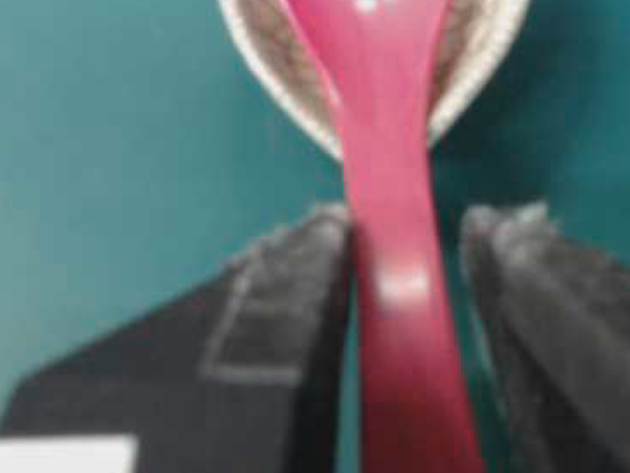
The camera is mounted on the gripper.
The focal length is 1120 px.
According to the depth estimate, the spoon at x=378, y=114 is 18 centimeters from the camera.
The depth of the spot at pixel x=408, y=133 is 18 centimeters.
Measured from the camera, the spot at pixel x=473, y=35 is 21 centimeters away.
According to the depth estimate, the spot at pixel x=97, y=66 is 23 centimeters from the camera.
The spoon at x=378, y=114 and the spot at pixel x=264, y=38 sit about 4 centimeters from each other.
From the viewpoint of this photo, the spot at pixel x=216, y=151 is 22 centimeters away.
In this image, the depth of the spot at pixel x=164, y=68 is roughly 23 centimeters.
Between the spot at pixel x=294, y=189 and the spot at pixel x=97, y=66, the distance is 5 centimeters.
